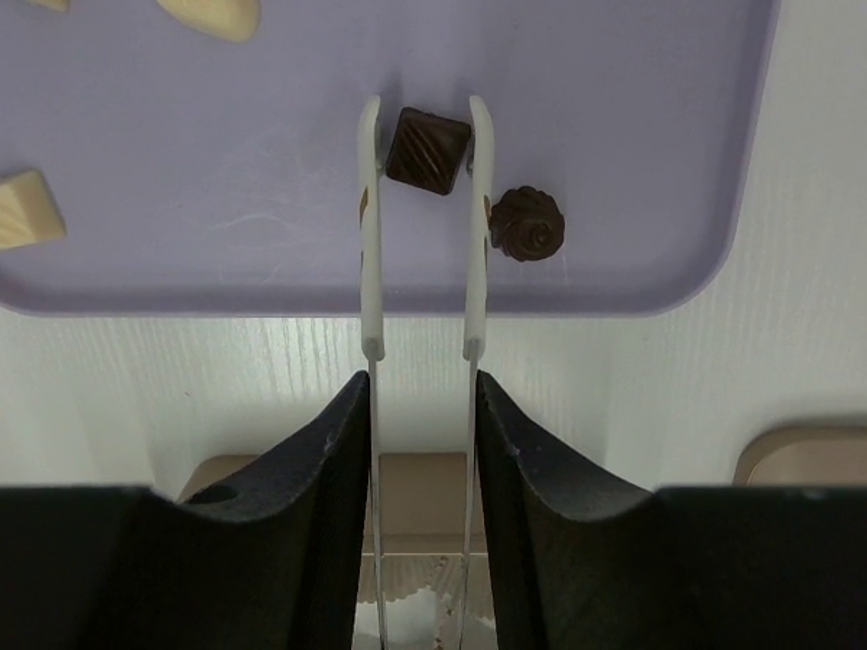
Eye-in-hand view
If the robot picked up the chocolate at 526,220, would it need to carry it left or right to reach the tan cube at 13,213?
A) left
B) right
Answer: A)
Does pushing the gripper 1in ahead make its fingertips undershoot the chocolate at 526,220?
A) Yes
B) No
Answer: A)
